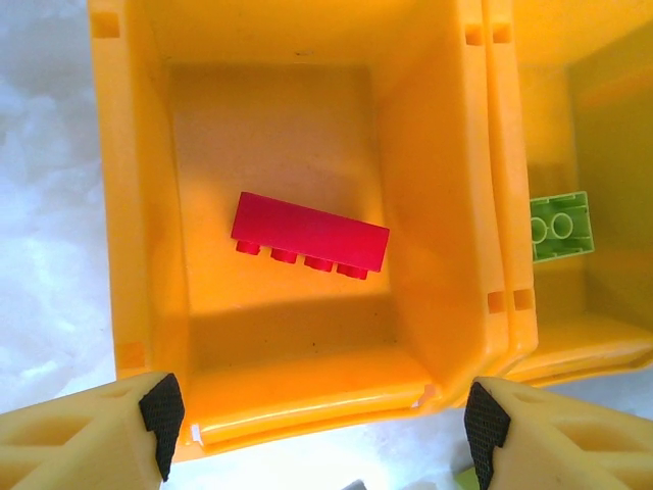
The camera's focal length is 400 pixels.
Along the gripper's pointing direction, the red brick at 309,235 lies ahead of the fingertips by 0.084 meters.
The remaining forward travel before the fingers are even with the lime green brick at 560,227 is 0.123 meters.
The alignment correction needed for the red brick at 309,235 in the tool frame is 0.006 meters to the left and 0.003 meters up.
